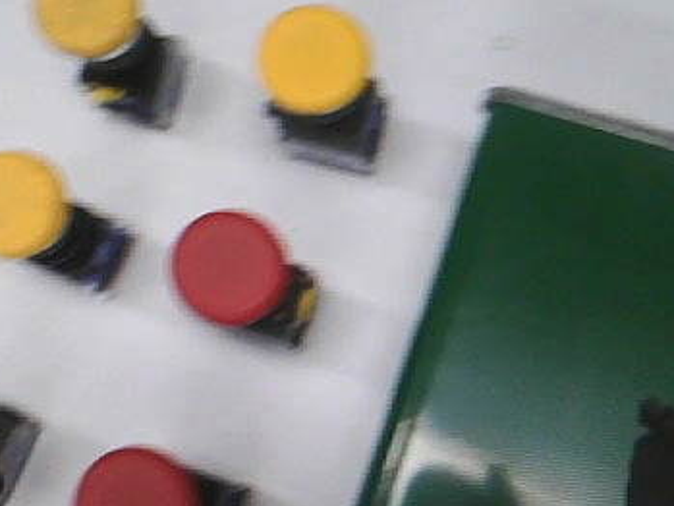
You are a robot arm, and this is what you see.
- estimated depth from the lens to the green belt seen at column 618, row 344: 28cm
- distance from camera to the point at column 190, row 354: 36cm
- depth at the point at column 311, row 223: 37cm
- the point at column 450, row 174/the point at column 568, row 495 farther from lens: the point at column 450, row 174
